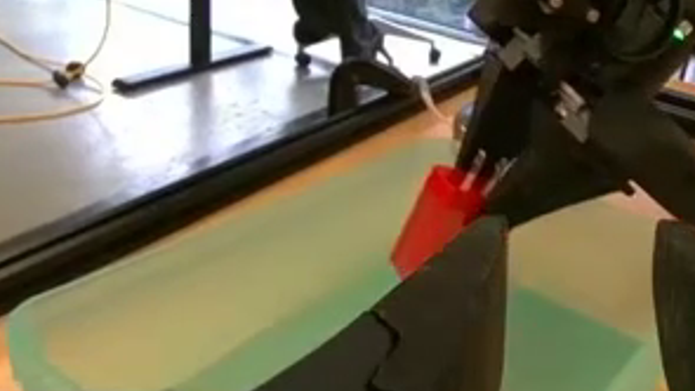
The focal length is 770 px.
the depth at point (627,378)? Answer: 37.4 cm
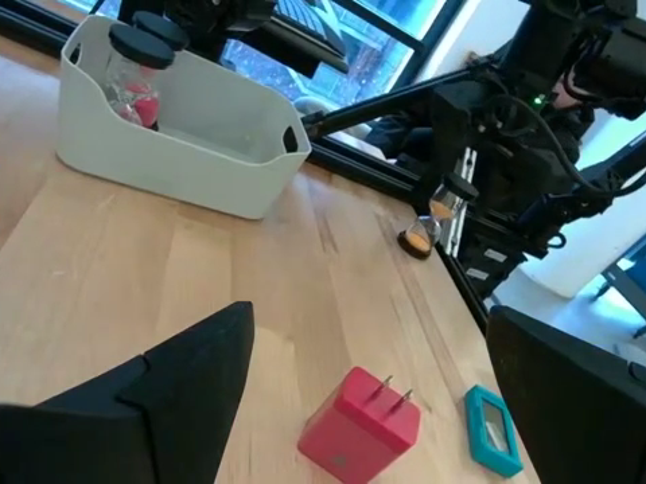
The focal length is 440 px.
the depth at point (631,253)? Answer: 322.3 cm
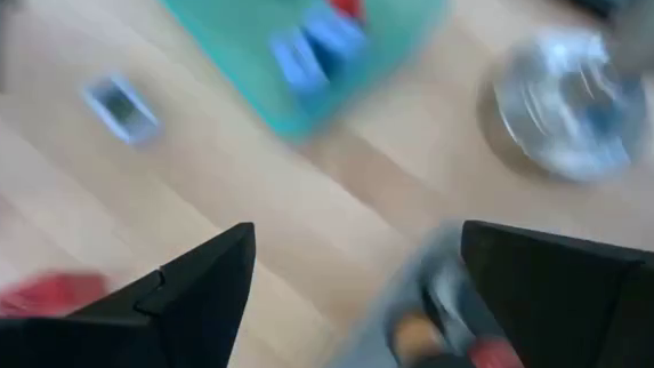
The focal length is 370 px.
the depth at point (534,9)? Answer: 36.5 cm
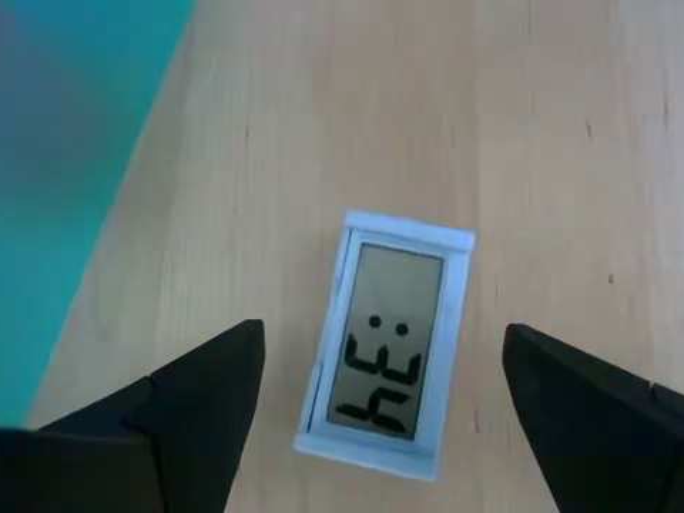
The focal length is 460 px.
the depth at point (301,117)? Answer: 14.7 cm
